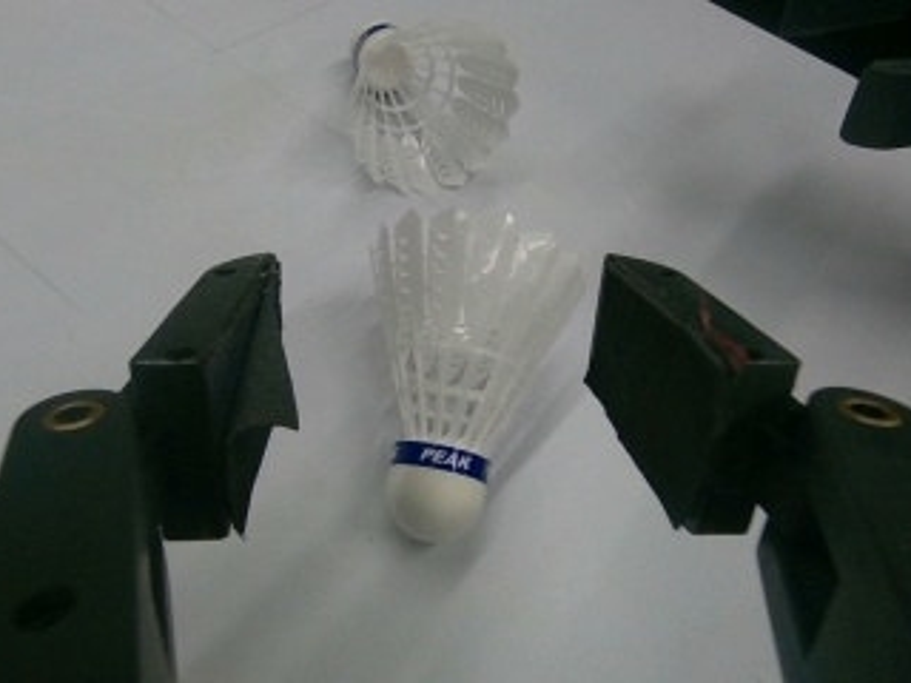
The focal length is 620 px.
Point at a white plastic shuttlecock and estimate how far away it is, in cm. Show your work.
Location: (434, 89)
Endpoints: (354, 108), (516, 108)
Span in the image = 516 - 354 = 162 px
Actual span ~ 6.4 cm
Depth = focal length * actual span / span in the image = 620 * 6.4 / 162 = 24.5 cm
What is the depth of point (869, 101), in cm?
16.7
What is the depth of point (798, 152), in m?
0.307
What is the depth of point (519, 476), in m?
0.181
